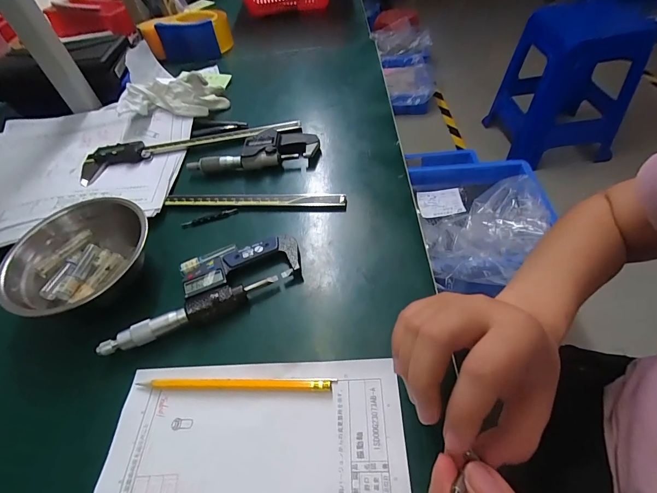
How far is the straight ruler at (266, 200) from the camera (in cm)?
38.7
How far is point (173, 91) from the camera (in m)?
0.47
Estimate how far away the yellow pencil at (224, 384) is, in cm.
26.7
